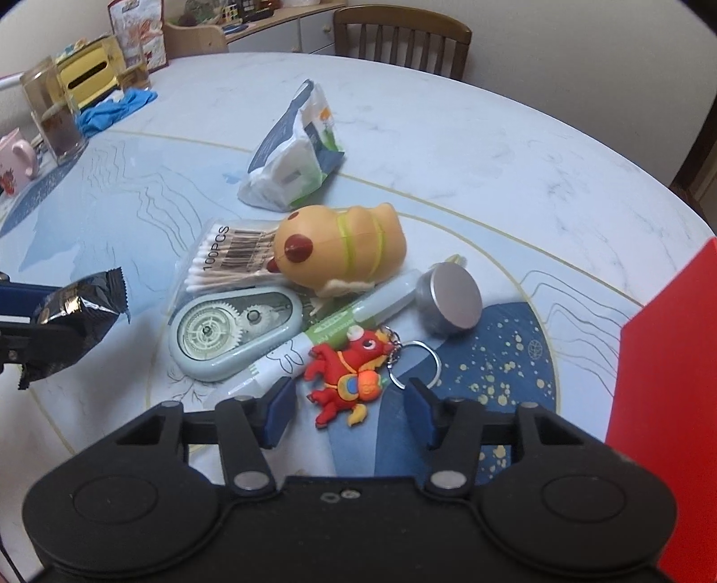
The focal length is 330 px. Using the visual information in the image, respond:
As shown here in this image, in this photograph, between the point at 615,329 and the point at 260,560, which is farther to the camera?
the point at 615,329

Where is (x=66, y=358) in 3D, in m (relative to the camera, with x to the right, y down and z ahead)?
(-0.137, 0.025, 0.115)

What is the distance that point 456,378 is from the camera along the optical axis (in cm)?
17.6

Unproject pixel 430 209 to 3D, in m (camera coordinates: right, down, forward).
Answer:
(0.060, -0.074, 0.244)

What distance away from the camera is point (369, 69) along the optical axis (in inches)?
16.12

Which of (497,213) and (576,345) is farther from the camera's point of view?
(497,213)

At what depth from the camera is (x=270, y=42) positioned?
0.63 m

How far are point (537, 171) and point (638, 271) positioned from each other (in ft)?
0.46

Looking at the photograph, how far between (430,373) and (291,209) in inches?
6.18

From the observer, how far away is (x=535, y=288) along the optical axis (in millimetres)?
207

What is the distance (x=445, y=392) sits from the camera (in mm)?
172

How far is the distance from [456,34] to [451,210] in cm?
86.7

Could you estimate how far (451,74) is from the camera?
812mm

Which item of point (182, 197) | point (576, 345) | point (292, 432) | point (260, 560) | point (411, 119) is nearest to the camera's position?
point (260, 560)

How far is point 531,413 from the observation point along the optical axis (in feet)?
0.27

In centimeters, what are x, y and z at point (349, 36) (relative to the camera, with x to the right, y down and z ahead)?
(-0.7, -91.1, 85.3)

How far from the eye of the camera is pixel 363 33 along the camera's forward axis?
2.730ft

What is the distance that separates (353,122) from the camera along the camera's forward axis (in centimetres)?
31.5

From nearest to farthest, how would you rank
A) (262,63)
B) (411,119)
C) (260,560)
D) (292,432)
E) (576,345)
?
(260,560) → (292,432) → (576,345) → (411,119) → (262,63)

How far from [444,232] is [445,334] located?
3.27 inches

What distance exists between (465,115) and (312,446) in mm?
376

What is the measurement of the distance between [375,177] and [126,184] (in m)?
0.26

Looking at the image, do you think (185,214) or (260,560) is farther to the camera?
(185,214)
